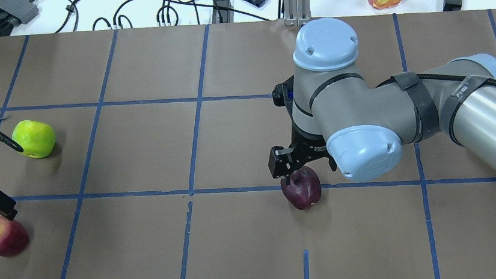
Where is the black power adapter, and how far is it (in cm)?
(223, 10), 117.2 cm
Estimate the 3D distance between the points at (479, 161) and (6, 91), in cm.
112.9
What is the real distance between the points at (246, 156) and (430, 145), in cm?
39.9
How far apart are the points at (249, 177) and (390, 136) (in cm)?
48.8
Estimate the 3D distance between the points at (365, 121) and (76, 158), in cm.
75.0
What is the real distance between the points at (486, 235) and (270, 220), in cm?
42.6
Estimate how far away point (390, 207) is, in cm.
85.7
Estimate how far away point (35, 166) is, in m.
0.945
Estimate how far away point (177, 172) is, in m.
0.913
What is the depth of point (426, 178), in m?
0.877
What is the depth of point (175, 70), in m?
1.037
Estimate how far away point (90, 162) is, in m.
0.941
